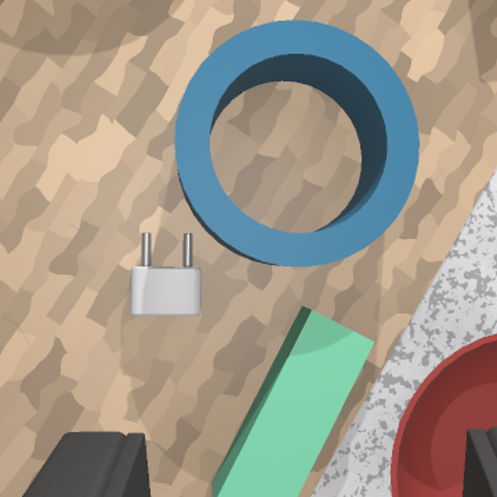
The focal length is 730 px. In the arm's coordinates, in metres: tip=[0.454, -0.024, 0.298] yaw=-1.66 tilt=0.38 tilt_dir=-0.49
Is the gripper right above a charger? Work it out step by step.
Charger: pixel (166, 285)
Going straight down, the gripper lands at: (224, 321)
Error right in the image ≈ -0.027 m
Error up in the image ≈ 0.018 m
Image right, in the arm's axes = (cos(yaw), sin(yaw)) = (cos(-1.66), sin(-1.66)) = (-0.089, -0.996)
Image up, in the arm's axes = (-sin(yaw), cos(yaw)) = (0.996, -0.089)
Move = error right * image right + error up * image up = -0.027 * (-0.089, -0.996) + 0.018 * (0.996, -0.089) = (0.020, 0.025) m
Target = tip + move = (0.454, -0.024) + (0.020, 0.025) = (0.474, 0.001) m
Distance to move = sqrt(0.020^2 + 0.025^2) = 0.032 m
Lined up (within 0.02 m)? 0.032 >= 0.02, so no
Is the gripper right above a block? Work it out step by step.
Block: pixel (293, 409)
Going straight down, the gripper lands at: (224, 321)
Error right in the image ≈ 0.028 m
Error up in the image ≈ -0.038 m
Image right, in the arm's axes = (cos(yaw), sin(yaw)) = (cos(-1.66), sin(-1.66)) = (-0.089, -0.996)
Image up, in the arm's axes = (-sin(yaw), cos(yaw)) = (0.996, -0.089)
Move = error right * image right + error up * image up = 0.028 * (-0.089, -0.996) + (-0.038) * (0.996, -0.089) = (-0.040, -0.025) m
Target = tip + move = (0.454, -0.024) + (-0.040, -0.025) = (0.414, -0.049) m
Distance to move = sqrt((-0.040)^2 + (-0.025)^2) = 0.047 m
Lined up (within 0.02 m)? 0.047 >= 0.02, so no
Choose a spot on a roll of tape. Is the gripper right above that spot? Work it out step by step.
Roll of tape: pixel (333, 76)
Going straight down, the gripper lands at: (224, 321)
Error right in the image ≈ 0.049 m
Error up in the image ≈ 0.111 m
Image right, in the arm's axes = (cos(yaw), sin(yaw)) = (cos(-1.66), sin(-1.66)) = (-0.089, -0.996)
Image up, in the arm's axes = (-sin(yaw), cos(yaw)) = (0.996, -0.089)
Move = error right * image right + error up * image up = 0.049 * (-0.089, -0.996) + 0.111 * (0.996, -0.089) = (0.106, -0.059) m
Target = tip + move = (0.454, -0.024) + (0.106, -0.059) = (0.560, -0.083) m
Distance to move = sqrt(0.106^2 + (-0.059)^2) = 0.121 m
Lined up (within 0.02 m)? 0.121 >= 0.02, so no
